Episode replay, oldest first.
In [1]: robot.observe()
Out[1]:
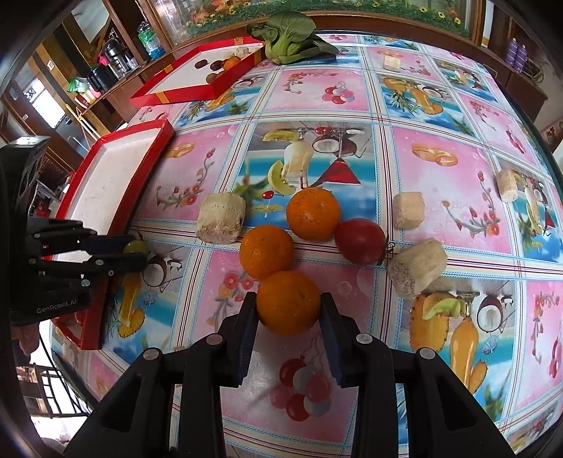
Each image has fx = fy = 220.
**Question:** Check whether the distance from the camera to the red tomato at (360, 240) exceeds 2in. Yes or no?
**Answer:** Yes

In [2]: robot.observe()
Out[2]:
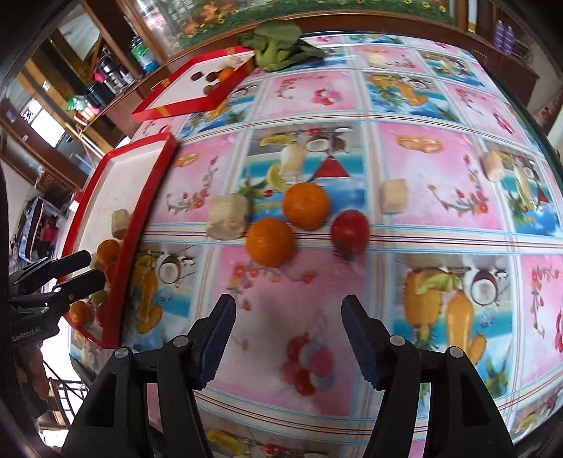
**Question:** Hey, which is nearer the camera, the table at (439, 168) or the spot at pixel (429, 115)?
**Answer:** table at (439, 168)

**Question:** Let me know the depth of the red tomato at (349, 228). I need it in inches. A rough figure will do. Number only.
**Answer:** 6

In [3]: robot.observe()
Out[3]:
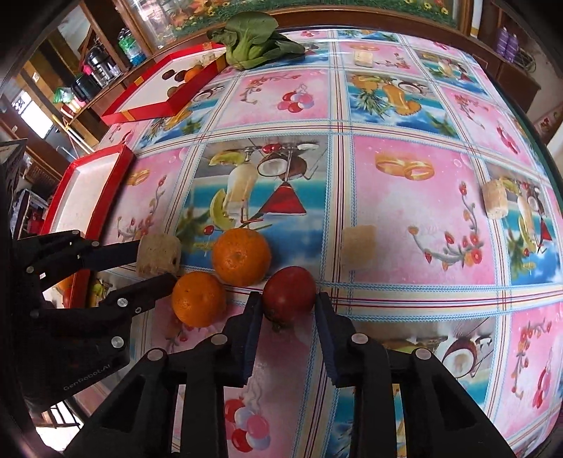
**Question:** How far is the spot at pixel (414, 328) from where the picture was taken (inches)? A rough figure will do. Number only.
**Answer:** 4

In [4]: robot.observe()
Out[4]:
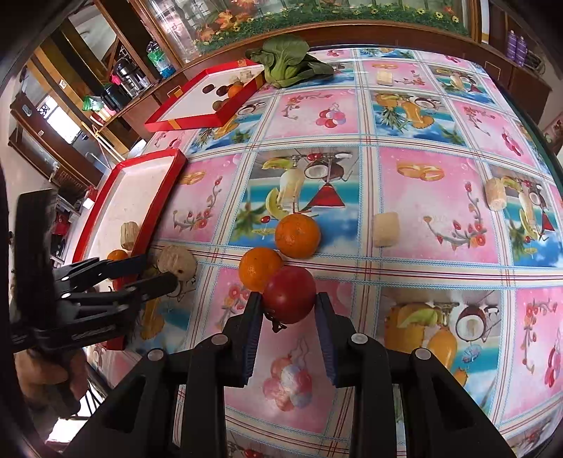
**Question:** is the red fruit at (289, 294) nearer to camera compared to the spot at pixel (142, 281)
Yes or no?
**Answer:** Yes

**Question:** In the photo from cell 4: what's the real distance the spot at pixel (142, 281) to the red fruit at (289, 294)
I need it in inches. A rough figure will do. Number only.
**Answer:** 5

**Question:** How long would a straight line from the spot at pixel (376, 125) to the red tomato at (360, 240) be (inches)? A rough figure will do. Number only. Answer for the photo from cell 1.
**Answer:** 6

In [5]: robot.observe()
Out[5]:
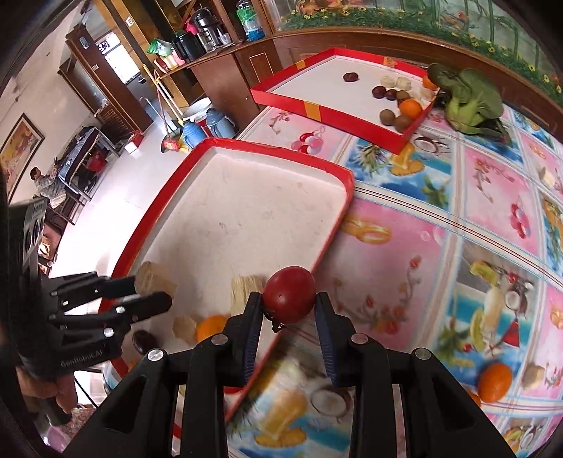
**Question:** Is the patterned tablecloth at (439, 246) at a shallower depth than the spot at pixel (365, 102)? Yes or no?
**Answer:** Yes

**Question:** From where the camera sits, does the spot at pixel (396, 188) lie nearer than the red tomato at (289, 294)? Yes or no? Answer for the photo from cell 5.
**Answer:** No

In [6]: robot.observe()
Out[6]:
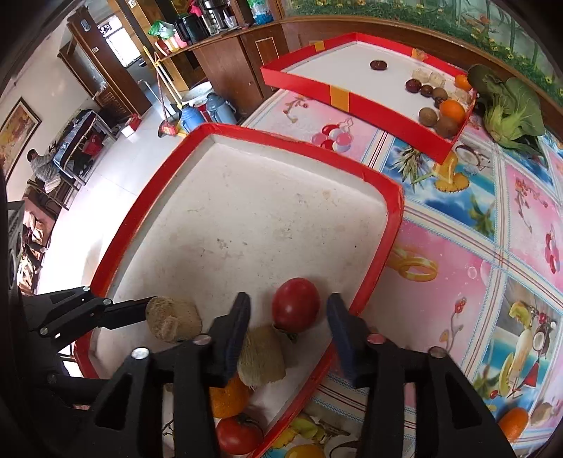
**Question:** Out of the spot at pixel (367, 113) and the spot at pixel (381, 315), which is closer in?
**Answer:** spot at pixel (381, 315)

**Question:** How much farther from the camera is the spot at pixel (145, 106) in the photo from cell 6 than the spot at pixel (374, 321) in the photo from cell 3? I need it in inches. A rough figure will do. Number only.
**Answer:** 86

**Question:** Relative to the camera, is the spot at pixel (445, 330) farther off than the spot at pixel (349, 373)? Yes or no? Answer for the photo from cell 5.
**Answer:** Yes

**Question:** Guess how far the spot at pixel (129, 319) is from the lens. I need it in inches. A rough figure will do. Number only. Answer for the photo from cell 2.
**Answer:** 7

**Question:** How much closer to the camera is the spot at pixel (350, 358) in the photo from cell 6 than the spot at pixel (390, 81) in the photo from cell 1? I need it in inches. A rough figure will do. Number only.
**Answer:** 6

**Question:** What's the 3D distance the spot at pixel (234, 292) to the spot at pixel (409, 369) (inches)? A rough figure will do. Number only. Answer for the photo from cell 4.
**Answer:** 6

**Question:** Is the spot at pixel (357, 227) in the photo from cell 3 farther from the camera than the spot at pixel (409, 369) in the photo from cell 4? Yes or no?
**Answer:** Yes

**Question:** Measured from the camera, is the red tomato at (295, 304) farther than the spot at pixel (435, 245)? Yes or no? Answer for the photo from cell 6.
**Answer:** No

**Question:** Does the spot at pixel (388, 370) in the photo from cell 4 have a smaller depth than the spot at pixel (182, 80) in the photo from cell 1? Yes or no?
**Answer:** Yes

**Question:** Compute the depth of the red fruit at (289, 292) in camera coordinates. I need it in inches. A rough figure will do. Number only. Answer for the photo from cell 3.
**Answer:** 4

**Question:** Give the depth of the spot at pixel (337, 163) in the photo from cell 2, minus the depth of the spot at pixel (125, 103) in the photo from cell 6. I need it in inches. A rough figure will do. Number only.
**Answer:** -74

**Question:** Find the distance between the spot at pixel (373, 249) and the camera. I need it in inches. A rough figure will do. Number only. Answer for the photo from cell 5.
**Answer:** 7

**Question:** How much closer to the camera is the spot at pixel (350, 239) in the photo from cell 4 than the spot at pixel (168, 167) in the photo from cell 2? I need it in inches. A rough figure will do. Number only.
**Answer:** 3

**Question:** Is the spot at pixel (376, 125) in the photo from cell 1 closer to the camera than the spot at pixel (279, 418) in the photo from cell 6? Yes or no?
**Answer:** No

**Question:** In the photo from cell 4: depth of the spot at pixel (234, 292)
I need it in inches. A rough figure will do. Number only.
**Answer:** 7

